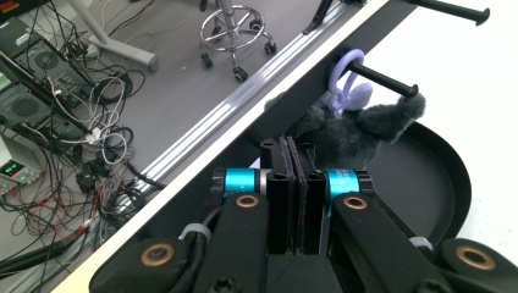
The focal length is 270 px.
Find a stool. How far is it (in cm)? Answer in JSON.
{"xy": [221, 39], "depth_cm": 138.1}
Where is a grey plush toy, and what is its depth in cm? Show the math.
Location: (346, 137)
Edge pixels: (297, 128), (404, 131)
Size in the image = √((404 - 297)² + (131 - 128)²) = 107 px
True size ≈ 7.0 cm
Distance from the camera = focal length × true size / size in the image = 270 × 7.0 / 107 = 17.7 cm
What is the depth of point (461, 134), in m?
0.304
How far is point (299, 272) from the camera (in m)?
0.262
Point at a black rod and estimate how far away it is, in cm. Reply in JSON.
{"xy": [479, 16], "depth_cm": 13.8}
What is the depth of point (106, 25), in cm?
168.1
